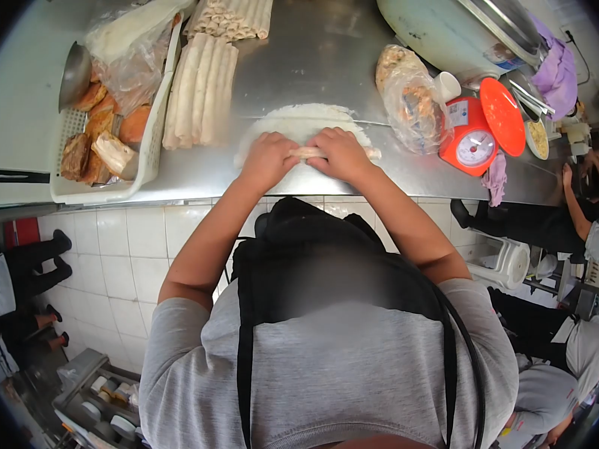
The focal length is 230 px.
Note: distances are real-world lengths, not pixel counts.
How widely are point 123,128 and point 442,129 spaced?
2.161ft

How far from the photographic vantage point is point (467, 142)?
0.395 metres

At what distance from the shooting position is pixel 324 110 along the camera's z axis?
39.5cm

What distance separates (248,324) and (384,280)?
0.412 ft

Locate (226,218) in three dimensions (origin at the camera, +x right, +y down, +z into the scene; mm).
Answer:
(-101, -9, 308)

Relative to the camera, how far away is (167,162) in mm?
364

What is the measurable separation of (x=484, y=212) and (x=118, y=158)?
70.07 inches

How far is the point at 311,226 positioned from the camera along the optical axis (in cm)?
36.2

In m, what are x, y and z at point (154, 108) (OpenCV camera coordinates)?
(-0.217, -0.172, 0.260)

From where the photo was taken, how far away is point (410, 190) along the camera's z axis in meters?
0.435

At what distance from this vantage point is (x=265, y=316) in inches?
6.76

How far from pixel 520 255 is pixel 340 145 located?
4.215ft

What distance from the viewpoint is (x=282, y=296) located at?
185 millimetres

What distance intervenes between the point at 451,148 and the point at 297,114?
0.333m

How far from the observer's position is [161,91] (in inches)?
10.23

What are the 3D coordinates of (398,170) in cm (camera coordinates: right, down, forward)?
(20.1, -11.0, 42.8)

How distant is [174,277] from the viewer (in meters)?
0.271

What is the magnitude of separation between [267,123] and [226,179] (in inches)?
4.96
